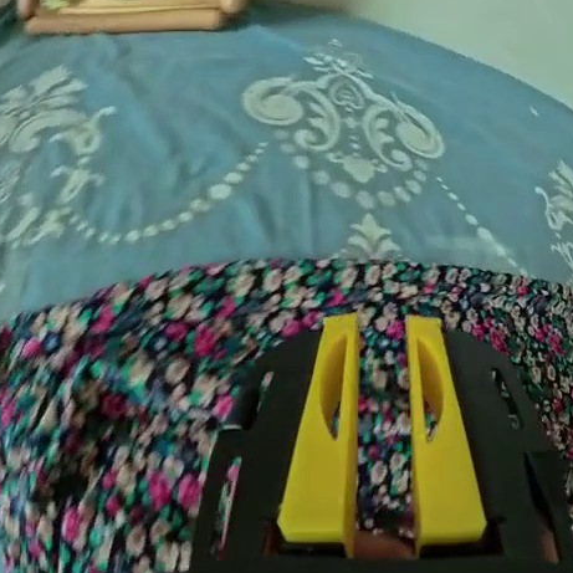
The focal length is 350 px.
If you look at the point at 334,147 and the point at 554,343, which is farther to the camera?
the point at 334,147

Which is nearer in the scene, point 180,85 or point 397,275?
point 397,275

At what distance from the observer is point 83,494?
0.594 feet

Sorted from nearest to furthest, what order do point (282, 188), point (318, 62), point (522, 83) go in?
point (282, 188) < point (318, 62) < point (522, 83)

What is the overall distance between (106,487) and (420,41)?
0.801m

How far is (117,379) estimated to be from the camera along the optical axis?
218mm

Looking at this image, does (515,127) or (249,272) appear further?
(515,127)

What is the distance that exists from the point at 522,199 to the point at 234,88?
0.400 meters

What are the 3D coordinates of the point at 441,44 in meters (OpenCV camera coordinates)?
(0.285, -0.522, 0.592)

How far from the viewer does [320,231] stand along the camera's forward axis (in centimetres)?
31.6

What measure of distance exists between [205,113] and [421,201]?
261mm

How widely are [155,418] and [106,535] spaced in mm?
82

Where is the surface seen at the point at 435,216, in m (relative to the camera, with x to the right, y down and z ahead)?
(0.156, -0.078, 0.347)

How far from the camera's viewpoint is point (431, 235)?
0.334 metres

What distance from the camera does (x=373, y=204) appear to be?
0.342 m

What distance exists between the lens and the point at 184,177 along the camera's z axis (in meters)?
0.327

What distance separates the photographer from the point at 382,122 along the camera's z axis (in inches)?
16.27

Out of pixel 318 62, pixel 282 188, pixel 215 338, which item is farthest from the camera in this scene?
pixel 318 62

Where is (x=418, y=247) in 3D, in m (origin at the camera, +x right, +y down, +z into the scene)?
(0.126, -0.040, 0.323)

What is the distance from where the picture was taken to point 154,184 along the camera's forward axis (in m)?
0.319

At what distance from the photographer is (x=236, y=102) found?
391 millimetres

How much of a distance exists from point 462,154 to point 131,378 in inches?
17.69

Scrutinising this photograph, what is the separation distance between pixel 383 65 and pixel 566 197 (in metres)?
0.360
